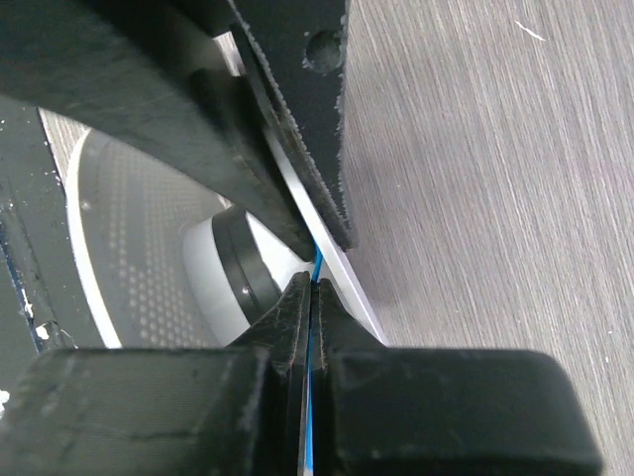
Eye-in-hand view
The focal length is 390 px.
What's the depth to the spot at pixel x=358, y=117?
About 11 inches
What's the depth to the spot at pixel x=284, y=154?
About 4 inches
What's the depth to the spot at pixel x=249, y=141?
About 3 inches
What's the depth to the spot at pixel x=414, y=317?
About 12 inches
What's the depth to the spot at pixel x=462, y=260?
About 12 inches
